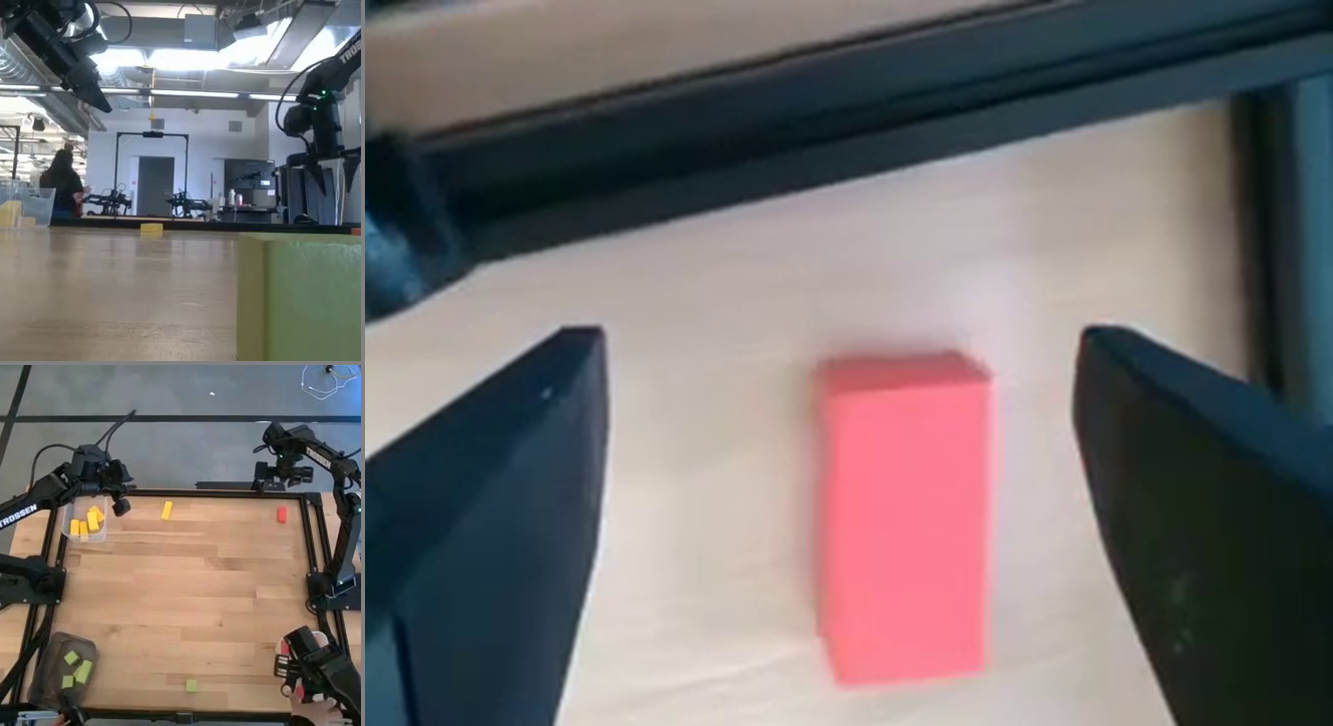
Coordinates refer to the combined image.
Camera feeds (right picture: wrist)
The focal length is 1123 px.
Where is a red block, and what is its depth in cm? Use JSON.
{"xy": [896, 515], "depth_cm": 19.4}
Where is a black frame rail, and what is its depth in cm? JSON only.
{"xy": [759, 117], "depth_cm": 16.9}
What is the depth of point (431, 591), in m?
0.067
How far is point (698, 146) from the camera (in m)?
0.169
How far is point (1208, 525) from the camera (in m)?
0.078
